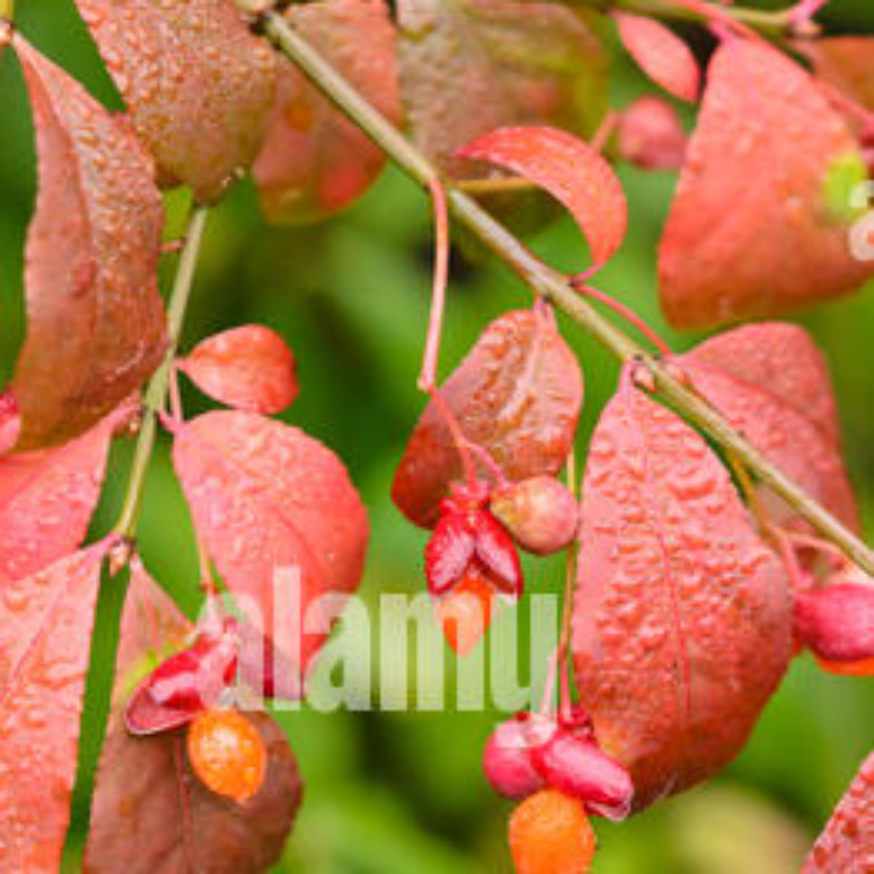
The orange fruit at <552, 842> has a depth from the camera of 18.7 cm.
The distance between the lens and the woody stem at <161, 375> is 18.9 cm.
